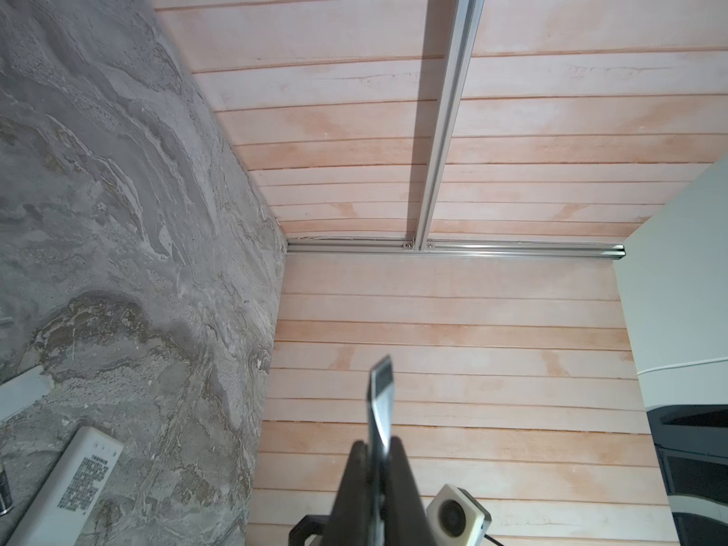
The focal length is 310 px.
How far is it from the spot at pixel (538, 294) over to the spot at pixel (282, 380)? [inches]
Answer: 28.7 inches
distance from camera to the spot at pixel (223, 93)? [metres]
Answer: 0.507 metres
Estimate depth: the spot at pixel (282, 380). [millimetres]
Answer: 799 millimetres
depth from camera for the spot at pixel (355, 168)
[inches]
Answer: 25.6 inches
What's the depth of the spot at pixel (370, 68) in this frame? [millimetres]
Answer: 467 millimetres
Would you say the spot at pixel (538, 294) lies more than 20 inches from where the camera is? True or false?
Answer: true
